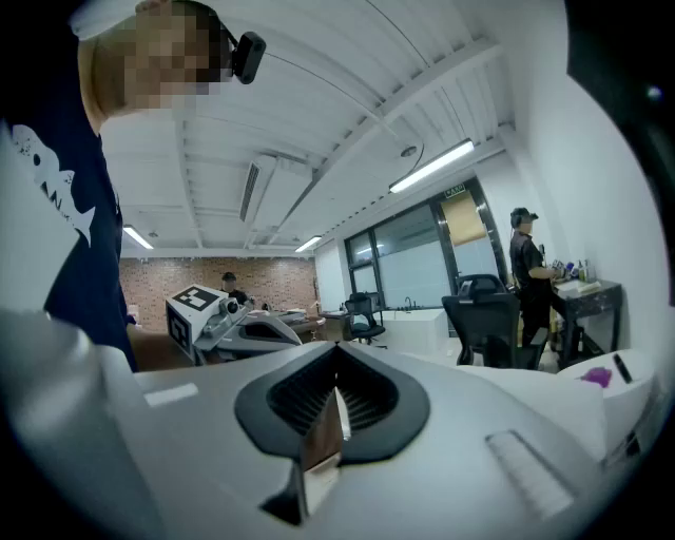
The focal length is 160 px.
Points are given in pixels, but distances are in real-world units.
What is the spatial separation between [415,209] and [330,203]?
1742 mm

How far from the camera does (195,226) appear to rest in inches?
93.65

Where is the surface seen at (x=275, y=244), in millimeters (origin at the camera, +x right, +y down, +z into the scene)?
(-1821, -551, 4391)

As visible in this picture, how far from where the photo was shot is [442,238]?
2.60m

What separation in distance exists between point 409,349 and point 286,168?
3125 mm

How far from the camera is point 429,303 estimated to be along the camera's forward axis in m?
2.79

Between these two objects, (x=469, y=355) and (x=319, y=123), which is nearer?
(x=469, y=355)

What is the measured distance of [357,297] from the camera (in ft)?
9.75

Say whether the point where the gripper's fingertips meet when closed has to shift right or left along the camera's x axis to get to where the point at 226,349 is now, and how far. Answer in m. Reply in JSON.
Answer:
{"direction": "left", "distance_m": 0.121}

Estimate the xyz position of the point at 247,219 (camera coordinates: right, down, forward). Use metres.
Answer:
(-1.531, -0.725, 2.398)

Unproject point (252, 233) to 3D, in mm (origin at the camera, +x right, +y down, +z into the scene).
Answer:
(-1797, -617, 3047)

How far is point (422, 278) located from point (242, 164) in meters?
3.54

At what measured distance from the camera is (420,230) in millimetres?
2957

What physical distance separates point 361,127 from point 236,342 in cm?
204.4

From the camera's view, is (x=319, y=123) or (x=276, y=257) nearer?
(x=319, y=123)

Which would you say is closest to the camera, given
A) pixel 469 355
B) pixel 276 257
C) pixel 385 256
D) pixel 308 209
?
pixel 469 355

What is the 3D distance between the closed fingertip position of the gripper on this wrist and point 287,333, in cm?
12.1

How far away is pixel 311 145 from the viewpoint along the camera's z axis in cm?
163.7

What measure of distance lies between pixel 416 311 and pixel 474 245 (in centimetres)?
158.7

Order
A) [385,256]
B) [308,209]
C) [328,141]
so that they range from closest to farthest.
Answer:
[328,141], [308,209], [385,256]

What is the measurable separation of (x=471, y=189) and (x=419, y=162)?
1.06 meters

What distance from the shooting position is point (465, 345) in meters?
0.85

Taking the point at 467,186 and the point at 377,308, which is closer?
the point at 467,186

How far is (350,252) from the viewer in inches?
180.79

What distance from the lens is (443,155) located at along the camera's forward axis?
1408 millimetres

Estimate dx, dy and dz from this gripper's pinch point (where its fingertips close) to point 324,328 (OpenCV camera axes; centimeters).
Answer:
(-7.4, 31.0, 73.5)

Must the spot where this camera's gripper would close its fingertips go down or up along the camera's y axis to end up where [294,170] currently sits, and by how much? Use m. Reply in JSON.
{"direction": "up", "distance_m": 1.155}
